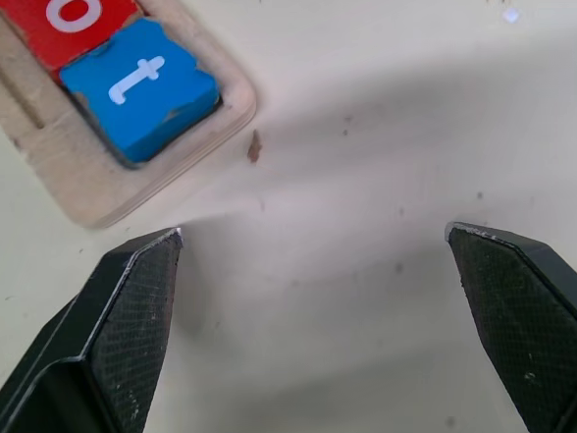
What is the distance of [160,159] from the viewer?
0.105 meters

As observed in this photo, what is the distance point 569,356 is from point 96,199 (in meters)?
0.108

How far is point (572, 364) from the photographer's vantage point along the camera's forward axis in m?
0.063

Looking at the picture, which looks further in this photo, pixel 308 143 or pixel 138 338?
pixel 308 143

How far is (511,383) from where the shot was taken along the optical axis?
7.8 centimetres

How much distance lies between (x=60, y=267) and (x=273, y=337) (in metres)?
0.059

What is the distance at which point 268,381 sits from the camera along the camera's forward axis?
9.7 centimetres

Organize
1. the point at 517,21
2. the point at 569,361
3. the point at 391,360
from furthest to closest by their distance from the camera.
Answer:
the point at 517,21, the point at 391,360, the point at 569,361

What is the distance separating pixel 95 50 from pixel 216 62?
1.32 inches

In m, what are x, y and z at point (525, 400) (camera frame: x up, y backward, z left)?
(-0.035, -0.073, -0.045)

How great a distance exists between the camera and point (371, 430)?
0.093 meters

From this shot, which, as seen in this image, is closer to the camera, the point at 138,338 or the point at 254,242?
the point at 138,338

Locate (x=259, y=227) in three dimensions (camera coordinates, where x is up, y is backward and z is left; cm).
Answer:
(-0.3, -10.7, 0.8)

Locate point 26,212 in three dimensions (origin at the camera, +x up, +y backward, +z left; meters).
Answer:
(0.001, -0.101, 0.070)

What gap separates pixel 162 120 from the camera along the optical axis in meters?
0.101

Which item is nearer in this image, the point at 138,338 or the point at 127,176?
the point at 138,338

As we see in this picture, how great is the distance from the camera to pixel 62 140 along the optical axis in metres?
0.105

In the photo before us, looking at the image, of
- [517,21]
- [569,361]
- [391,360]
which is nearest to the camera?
[569,361]

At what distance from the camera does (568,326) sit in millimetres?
63

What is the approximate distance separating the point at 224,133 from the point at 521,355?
0.088 metres

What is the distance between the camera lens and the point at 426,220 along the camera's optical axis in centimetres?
10.8

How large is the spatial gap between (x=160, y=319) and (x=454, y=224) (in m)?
0.082
